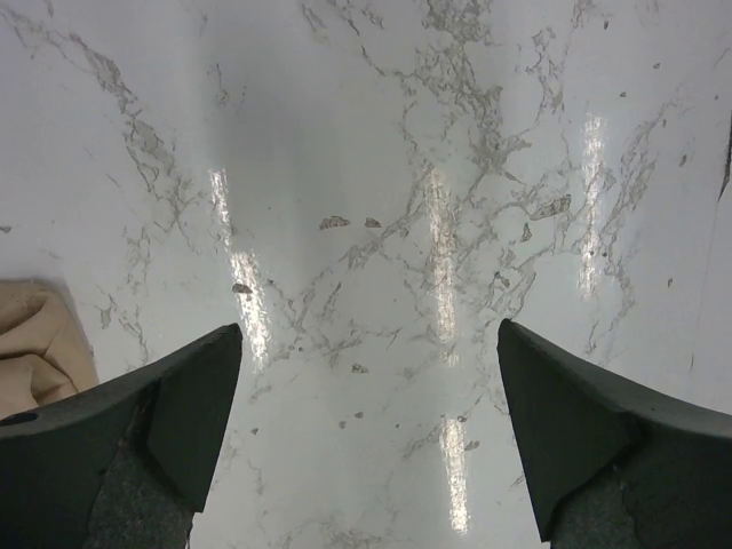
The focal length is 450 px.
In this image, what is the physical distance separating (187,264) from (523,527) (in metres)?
0.315

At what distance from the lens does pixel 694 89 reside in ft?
0.823

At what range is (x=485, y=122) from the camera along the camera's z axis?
23.7 cm

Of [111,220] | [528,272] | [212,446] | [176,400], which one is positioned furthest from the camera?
[528,272]

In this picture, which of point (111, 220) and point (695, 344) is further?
point (695, 344)

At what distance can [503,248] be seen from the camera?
10.35 inches

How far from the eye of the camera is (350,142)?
0.228 m

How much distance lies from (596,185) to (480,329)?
108 millimetres

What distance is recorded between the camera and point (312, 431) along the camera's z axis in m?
0.282

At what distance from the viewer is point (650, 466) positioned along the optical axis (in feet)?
0.221

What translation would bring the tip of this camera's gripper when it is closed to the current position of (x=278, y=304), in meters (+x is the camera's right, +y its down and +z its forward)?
(-0.051, -0.003, 0.101)

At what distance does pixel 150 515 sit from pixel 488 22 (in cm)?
24.1

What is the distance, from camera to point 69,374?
0.766 ft

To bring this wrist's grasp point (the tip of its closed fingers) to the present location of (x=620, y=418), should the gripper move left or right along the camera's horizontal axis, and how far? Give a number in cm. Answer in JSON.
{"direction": "right", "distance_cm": 4.4}

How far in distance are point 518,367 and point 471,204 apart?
0.461 ft

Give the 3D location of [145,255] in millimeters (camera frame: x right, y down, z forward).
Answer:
(-116, -11, 229)

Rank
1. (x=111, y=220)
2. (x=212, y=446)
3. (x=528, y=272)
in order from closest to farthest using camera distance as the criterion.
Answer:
1. (x=212, y=446)
2. (x=111, y=220)
3. (x=528, y=272)

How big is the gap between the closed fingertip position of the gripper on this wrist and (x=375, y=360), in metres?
0.128

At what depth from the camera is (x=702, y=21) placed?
0.784ft

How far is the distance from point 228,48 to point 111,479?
19.2 cm

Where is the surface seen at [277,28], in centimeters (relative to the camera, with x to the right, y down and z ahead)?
(-4.4, -11.5, 20.6)

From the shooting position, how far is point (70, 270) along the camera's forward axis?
0.225 meters

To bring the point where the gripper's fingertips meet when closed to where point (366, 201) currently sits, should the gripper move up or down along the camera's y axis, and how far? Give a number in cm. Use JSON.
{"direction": "up", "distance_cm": 5.8}

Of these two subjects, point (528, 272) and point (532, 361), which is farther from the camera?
point (528, 272)

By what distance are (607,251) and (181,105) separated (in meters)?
0.253

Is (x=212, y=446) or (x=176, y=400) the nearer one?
(x=176, y=400)

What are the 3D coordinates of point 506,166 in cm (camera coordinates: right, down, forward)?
(7.4, -6.1, 24.7)
